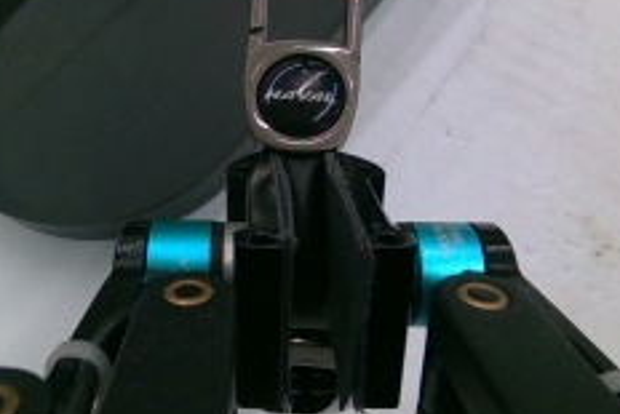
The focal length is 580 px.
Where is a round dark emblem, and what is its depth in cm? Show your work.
Pixel: (300, 102)
Edge pixels: (257, 97), (343, 97)
Size in the image = 343 − 257 = 86 px
Actual size ≈ 1.3 cm
Distance = focal length × actual size / size in the image = 580 × 1.3 / 86 = 8.8 cm
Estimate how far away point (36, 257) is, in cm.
23.7
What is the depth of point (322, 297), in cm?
8.9
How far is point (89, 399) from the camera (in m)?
0.062
